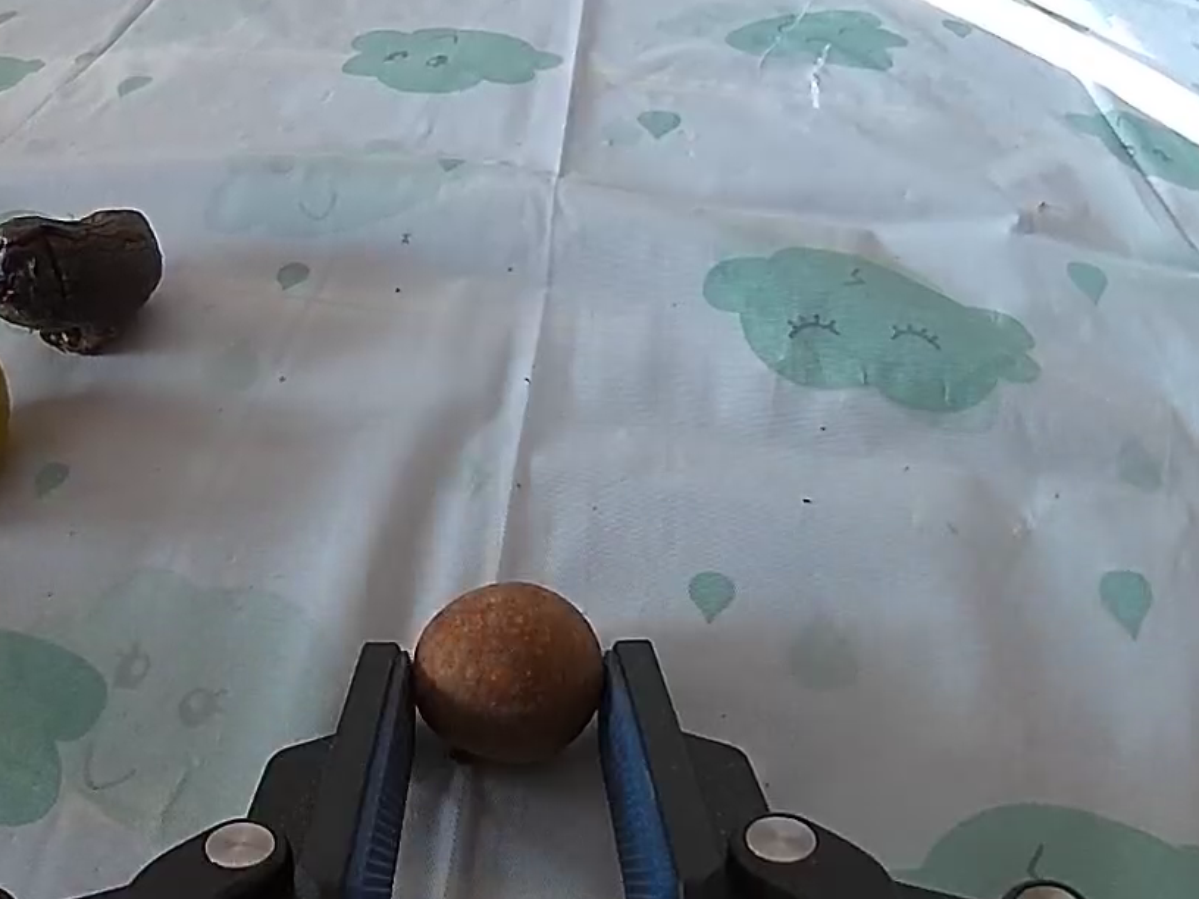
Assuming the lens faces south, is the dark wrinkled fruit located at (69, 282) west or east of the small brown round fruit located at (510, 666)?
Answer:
east
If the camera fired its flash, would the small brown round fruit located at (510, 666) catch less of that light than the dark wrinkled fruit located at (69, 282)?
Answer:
no
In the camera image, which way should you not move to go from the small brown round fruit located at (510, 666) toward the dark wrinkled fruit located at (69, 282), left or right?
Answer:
right
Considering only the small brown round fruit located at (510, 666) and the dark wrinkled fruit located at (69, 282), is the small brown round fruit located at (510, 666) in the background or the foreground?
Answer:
the foreground
